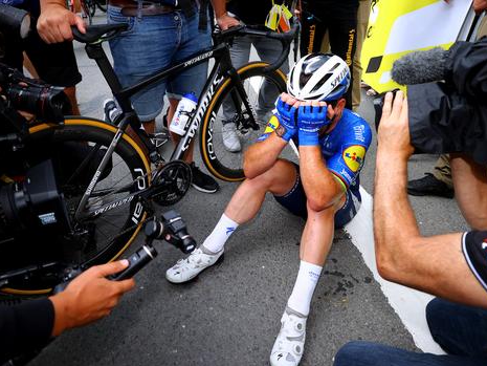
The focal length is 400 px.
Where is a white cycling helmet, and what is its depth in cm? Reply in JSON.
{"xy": [318, 78], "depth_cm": 129.6}
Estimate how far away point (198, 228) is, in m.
1.748
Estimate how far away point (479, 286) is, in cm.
75.6
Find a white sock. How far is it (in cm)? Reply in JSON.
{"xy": [304, 287], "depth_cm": 128.8}
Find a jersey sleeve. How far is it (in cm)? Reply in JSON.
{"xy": [351, 153], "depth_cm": 132.4}
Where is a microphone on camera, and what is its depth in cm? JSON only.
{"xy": [421, 66], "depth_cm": 85.8}
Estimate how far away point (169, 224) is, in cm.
107.5
